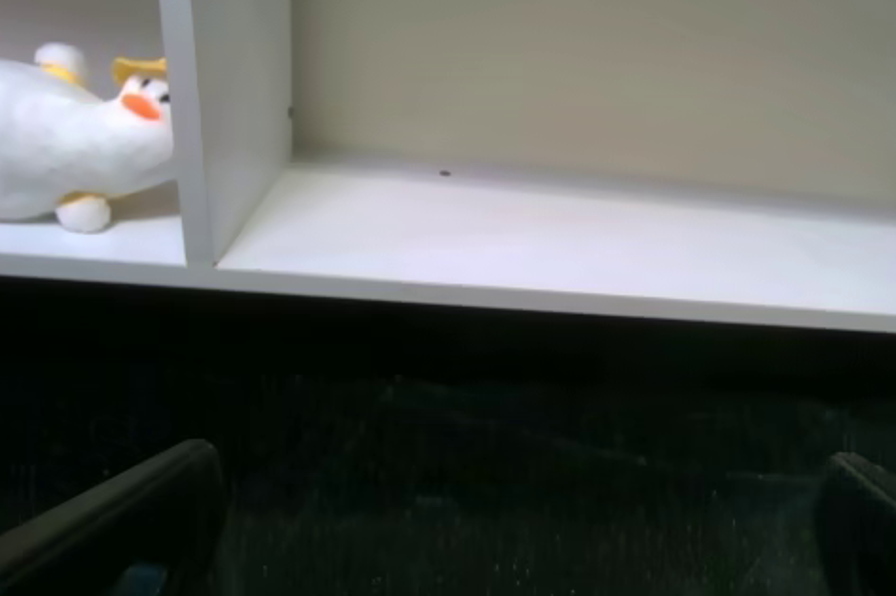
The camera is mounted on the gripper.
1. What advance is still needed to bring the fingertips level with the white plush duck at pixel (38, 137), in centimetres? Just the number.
20.8
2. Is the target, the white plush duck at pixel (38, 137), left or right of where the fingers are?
left
